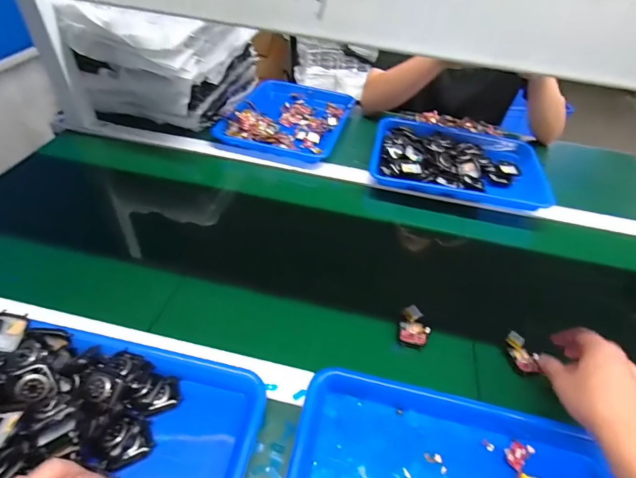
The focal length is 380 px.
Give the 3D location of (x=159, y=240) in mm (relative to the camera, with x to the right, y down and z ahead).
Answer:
(-416, 4, 993)

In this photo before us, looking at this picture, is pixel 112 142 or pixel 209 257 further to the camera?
pixel 209 257

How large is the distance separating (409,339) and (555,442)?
181 mm

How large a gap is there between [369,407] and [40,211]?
745 mm

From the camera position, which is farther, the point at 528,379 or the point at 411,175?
the point at 411,175

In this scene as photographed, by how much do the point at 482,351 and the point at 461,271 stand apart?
1003mm

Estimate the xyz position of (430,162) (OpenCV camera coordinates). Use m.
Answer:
(0.213, -0.144, 0.712)

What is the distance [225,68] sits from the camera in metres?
0.77

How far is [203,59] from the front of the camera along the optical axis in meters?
0.68

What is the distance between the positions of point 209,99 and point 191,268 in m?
0.48

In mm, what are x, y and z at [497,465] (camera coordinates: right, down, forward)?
(183, 231, 385)

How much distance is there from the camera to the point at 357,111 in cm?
94.0

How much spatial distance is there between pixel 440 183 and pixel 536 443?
17.16 inches

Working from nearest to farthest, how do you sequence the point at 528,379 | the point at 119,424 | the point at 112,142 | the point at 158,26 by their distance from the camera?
1. the point at 119,424
2. the point at 528,379
3. the point at 158,26
4. the point at 112,142

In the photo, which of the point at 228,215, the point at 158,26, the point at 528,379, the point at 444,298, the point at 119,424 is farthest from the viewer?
the point at 444,298

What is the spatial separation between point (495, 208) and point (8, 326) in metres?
0.74

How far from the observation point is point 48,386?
361 millimetres

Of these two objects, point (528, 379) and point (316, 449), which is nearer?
point (316, 449)

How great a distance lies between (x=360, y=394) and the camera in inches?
16.69

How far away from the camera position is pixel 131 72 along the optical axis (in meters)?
0.69

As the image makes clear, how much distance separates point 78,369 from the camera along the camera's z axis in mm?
389

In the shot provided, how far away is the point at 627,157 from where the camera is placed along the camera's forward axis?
0.96 meters

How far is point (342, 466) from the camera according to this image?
375mm
